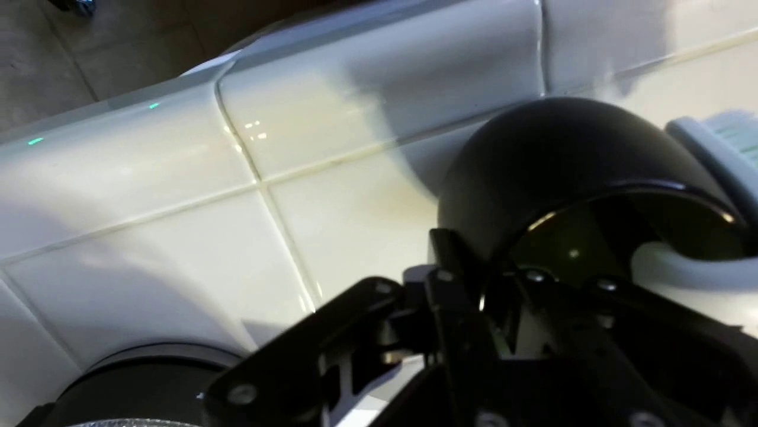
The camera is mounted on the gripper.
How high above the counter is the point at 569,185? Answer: 9.6 cm
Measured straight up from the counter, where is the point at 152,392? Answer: 4.5 cm
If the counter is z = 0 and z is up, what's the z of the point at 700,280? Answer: 11.3 cm
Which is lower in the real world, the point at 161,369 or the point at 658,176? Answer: the point at 161,369
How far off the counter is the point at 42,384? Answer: 0.0 cm
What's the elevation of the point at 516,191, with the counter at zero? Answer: 8.8 cm
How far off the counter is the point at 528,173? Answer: 8.3 cm
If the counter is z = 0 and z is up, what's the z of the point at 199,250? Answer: 0.0 cm
